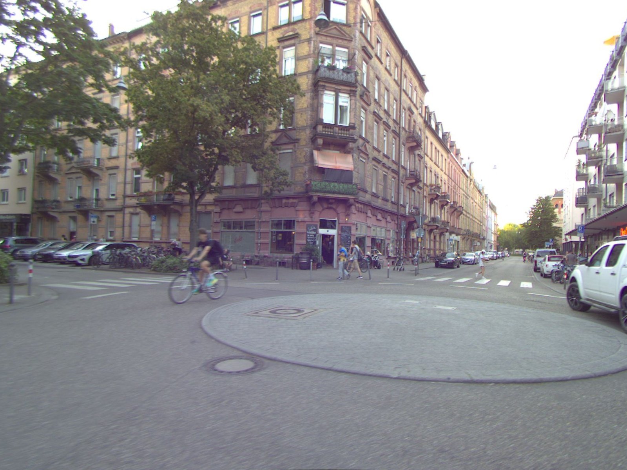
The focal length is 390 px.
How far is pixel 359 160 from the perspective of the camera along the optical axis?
1059 inches

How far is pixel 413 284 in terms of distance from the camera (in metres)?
14.7

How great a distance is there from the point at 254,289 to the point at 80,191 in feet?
105

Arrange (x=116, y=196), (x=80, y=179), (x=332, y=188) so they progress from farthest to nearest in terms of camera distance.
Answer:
(x=80, y=179) > (x=116, y=196) > (x=332, y=188)

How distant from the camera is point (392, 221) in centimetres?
3412

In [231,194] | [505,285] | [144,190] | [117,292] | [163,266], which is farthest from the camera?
[144,190]

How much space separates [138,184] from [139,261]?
1127cm

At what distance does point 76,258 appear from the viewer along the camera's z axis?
24101mm

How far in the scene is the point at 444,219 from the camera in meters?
51.0

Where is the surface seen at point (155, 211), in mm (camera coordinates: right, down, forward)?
(-12739, -1839, 31821)

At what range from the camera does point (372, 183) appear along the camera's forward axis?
29.6 meters

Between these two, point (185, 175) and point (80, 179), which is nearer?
point (185, 175)

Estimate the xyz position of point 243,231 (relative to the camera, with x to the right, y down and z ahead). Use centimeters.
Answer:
(-488, -25, 2708)

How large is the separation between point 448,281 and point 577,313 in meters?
7.96

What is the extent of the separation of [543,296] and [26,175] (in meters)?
47.9

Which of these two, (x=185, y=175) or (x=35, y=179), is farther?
(x=35, y=179)

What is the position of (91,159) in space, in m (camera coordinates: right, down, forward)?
(-20.20, -6.66, 36.21)

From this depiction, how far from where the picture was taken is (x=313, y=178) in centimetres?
2383

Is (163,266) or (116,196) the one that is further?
(116,196)

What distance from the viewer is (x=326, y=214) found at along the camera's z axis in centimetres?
2514

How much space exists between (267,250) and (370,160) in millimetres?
10214

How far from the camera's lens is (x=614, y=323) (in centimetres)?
733

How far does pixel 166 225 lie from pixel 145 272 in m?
12.9
